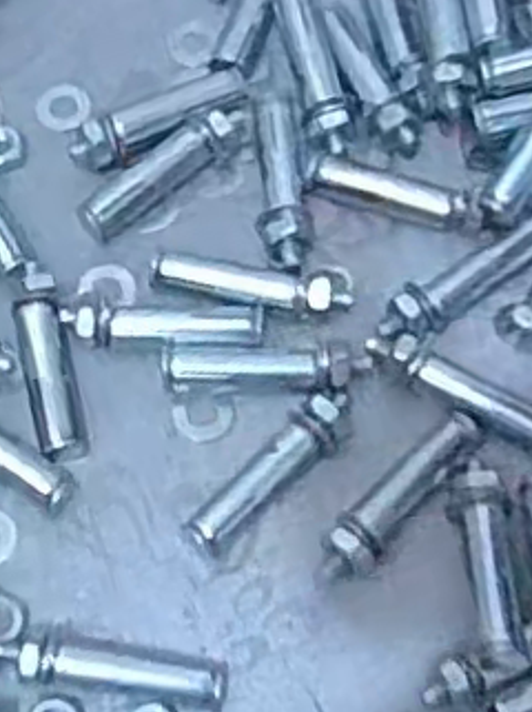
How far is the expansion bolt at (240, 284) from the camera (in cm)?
33.7
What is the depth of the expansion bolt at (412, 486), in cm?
31.5
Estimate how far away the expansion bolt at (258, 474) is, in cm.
32.0
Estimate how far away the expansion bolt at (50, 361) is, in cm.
33.3
